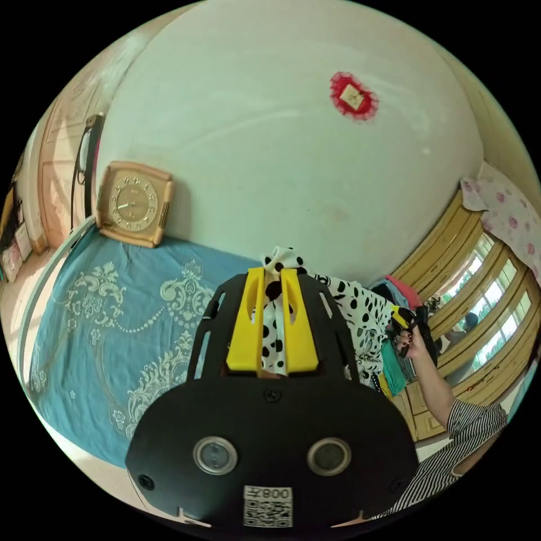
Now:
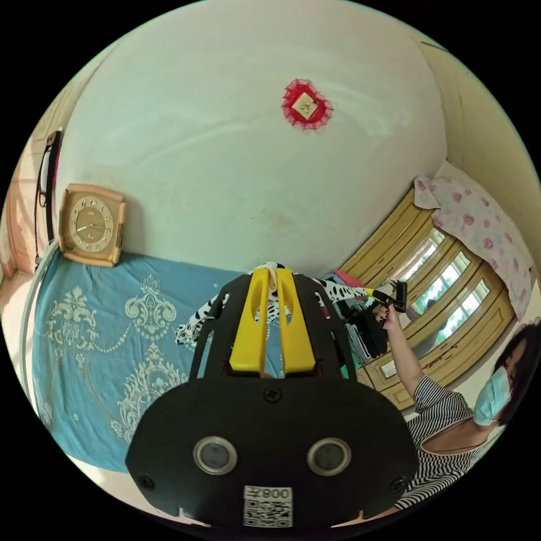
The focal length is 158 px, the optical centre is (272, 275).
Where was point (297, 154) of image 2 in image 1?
[351, 143]
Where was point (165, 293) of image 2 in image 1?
[208, 280]
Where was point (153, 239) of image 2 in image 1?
[200, 224]
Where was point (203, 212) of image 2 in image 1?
[255, 198]
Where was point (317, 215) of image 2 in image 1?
[372, 212]
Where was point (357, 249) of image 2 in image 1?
[408, 255]
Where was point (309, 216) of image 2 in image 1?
[364, 212]
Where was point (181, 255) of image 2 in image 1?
[228, 245]
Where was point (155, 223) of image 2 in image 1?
[203, 207]
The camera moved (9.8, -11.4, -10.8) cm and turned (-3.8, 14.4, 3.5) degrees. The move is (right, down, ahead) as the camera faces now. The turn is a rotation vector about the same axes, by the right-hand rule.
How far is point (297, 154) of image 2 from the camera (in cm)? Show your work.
Same point in image 1: (351, 143)
Lens distortion: too large to triangulate
Depth by eye ≈ 90.0 cm
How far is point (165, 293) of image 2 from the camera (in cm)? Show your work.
Same point in image 1: (208, 280)
Lens distortion: too large to triangulate
Depth by eye ≈ 91.5 cm
